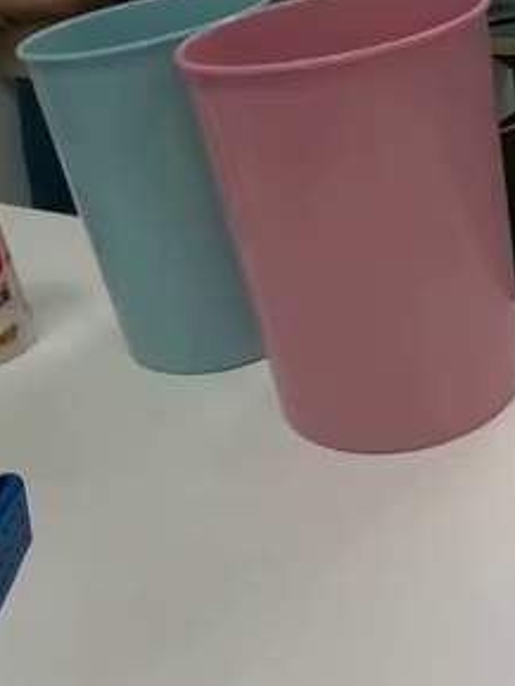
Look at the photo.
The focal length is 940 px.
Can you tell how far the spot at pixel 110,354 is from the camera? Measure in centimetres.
67.4
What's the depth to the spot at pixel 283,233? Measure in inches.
17.9
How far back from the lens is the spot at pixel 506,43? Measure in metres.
1.363
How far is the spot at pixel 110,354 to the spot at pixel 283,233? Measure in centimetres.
25.5
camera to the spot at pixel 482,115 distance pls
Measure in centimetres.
44.1
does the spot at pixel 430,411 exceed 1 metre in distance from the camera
No.
